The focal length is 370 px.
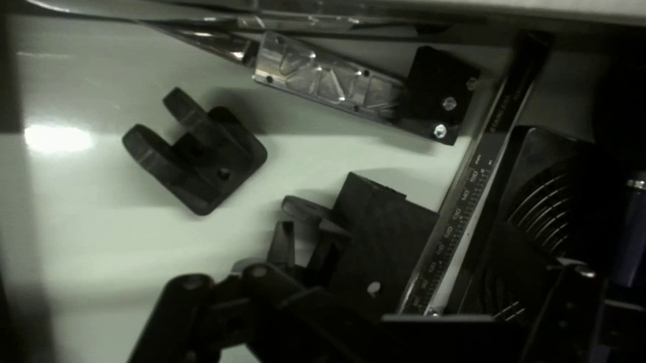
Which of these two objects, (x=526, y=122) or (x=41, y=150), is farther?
(x=526, y=122)

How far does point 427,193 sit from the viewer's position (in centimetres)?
18.5

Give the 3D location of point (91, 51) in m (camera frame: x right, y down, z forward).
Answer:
(-0.090, -0.051, 0.144)

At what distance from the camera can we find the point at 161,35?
14.7cm

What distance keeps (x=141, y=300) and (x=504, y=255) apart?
0.159 meters

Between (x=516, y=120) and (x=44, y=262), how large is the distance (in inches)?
8.77

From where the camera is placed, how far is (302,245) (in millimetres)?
176

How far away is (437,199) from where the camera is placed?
18.7 centimetres

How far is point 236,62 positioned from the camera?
0.149m

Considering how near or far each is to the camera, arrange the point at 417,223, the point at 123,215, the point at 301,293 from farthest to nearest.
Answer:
the point at 123,215 → the point at 417,223 → the point at 301,293

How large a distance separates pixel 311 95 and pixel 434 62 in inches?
2.19

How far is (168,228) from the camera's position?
165mm

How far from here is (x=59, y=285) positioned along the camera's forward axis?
6.33 inches

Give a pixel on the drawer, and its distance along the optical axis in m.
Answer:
(101,212), 0.158 m

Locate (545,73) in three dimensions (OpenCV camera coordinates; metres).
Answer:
(0.108, -0.054, 0.181)

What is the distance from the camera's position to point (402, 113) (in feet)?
0.529

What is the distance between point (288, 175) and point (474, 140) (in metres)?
0.092

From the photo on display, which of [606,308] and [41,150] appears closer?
[606,308]
